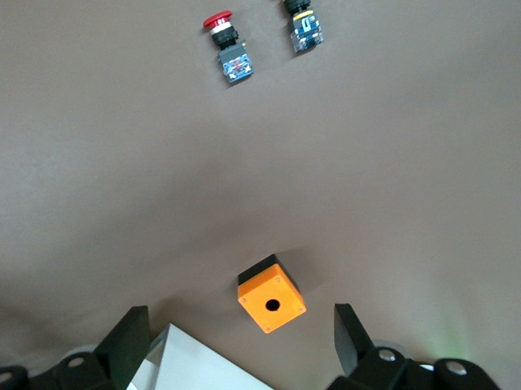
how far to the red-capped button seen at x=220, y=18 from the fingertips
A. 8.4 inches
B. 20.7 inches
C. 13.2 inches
C
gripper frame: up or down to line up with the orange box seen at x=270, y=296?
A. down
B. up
A
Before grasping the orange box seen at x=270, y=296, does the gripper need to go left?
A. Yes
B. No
B
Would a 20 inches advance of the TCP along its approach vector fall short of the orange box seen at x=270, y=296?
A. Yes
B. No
B
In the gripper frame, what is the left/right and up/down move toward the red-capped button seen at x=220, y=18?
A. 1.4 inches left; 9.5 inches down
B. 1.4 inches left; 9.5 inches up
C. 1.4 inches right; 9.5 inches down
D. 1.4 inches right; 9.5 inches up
B
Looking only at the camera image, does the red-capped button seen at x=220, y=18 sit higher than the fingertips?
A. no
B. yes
B
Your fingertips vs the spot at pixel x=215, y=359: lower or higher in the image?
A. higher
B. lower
A
